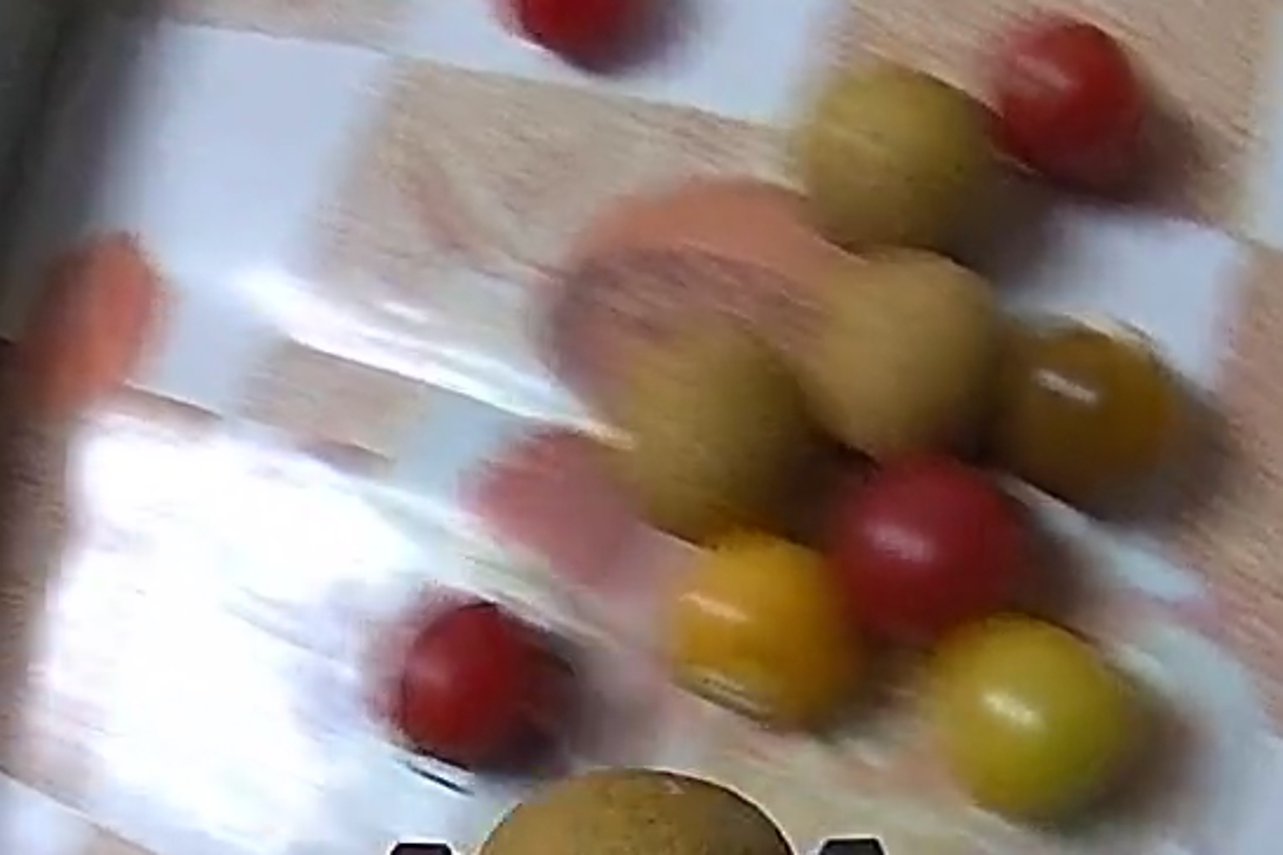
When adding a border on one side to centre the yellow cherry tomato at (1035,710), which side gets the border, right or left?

Right.

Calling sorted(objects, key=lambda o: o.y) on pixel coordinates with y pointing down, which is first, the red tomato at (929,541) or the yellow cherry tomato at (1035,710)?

The red tomato.

